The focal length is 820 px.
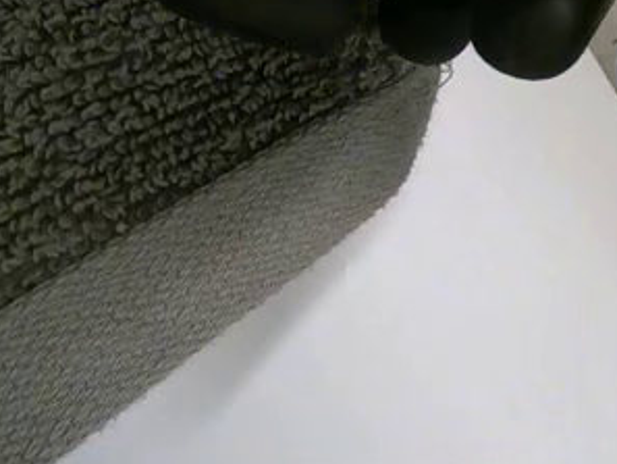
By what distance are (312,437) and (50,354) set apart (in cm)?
7.1

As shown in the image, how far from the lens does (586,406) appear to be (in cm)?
31.8

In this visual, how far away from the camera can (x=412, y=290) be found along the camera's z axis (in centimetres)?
26.3

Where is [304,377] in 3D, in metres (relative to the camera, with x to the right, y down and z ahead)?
(0.000, 0.036, 0.216)

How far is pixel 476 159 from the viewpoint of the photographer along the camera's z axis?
33.5 centimetres

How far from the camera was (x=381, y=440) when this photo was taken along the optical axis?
227 millimetres

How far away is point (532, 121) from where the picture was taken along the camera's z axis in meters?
0.40

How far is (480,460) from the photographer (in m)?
0.26

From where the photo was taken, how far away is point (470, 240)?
302 millimetres

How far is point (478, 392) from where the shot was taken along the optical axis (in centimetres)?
26.8

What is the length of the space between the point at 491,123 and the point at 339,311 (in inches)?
6.32

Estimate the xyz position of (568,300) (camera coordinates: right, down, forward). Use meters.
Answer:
(0.110, 0.029, 0.343)

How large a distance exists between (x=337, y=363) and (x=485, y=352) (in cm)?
7.4

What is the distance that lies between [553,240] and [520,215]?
0.03 m

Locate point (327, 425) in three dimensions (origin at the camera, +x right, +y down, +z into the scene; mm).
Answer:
(5, 48, 215)

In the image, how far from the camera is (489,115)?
14.26 inches
